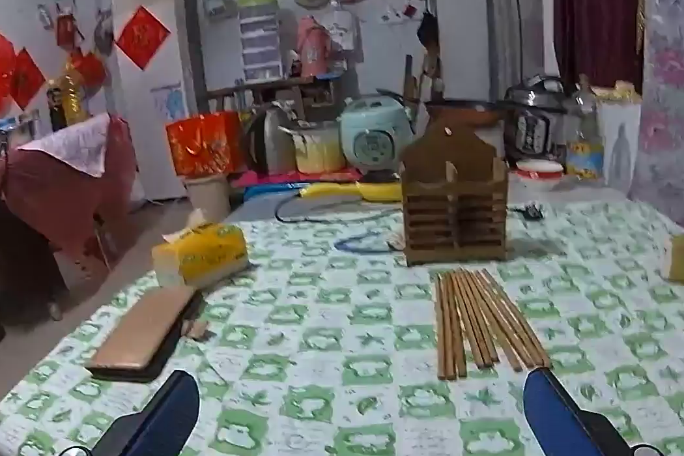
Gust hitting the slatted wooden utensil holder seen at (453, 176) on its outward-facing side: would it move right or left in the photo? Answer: left
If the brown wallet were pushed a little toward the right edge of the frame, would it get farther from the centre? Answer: no
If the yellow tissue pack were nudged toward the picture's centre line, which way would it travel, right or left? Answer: right
